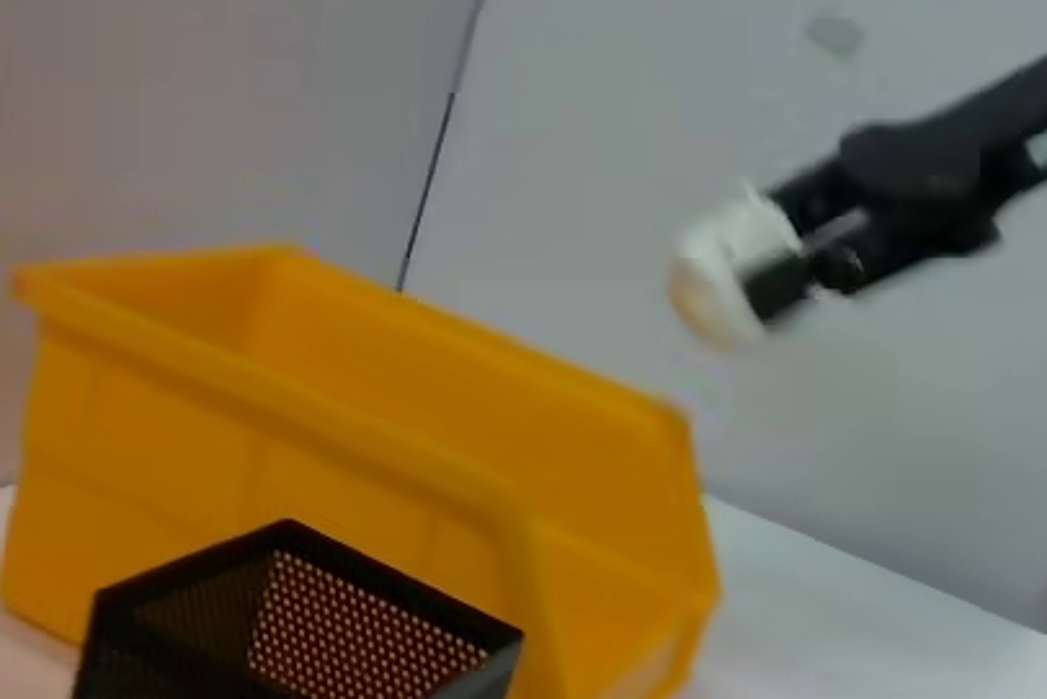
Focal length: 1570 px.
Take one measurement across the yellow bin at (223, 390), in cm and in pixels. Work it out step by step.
Real span: about 24.1 cm
Opposite edges: (32, 396), (686, 670)
Apparent span = sqrt((686 - 32)^2 + (670 - 396)^2) = 709 px
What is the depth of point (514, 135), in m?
0.888
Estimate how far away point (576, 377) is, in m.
0.578
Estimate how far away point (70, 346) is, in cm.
49.8
